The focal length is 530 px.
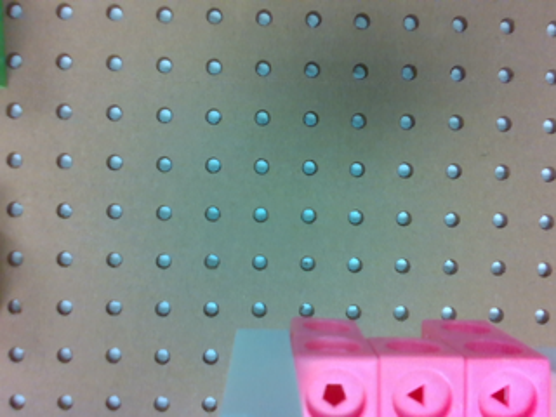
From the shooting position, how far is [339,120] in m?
0.280

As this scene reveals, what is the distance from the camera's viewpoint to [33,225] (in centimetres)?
27.8

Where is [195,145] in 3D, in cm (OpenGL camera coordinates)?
(-4.4, 3.3, -27.8)

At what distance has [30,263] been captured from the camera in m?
0.279

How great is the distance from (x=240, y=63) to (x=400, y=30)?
8.5cm

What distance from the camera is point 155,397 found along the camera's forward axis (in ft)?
0.933

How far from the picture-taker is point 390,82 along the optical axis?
11.00 inches

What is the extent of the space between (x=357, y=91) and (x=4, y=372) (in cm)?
23.6

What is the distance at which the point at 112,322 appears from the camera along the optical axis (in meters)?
0.282

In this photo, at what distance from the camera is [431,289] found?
0.937 feet

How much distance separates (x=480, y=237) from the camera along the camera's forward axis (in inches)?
11.23

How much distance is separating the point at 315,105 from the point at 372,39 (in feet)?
0.148

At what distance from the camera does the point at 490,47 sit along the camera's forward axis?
28.1cm

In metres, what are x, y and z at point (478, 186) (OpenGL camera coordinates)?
(0.106, 0.011, -0.284)

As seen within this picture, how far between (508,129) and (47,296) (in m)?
0.257

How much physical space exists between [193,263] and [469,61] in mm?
179

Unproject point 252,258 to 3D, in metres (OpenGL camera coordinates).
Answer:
(-0.014, -0.027, -0.282)

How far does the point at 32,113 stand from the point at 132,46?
62 millimetres
